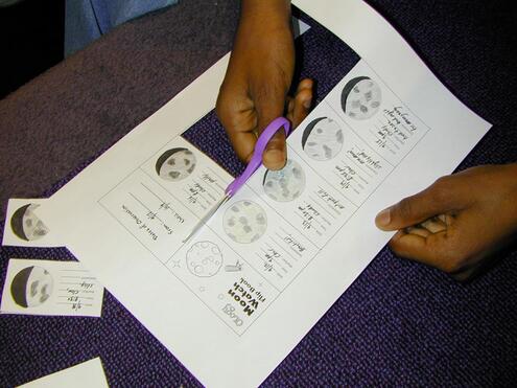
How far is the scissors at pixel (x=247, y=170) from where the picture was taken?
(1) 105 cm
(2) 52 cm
(2)
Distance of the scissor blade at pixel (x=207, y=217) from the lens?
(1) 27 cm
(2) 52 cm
(2)
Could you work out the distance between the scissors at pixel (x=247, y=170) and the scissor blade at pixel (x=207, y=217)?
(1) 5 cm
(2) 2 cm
(1)
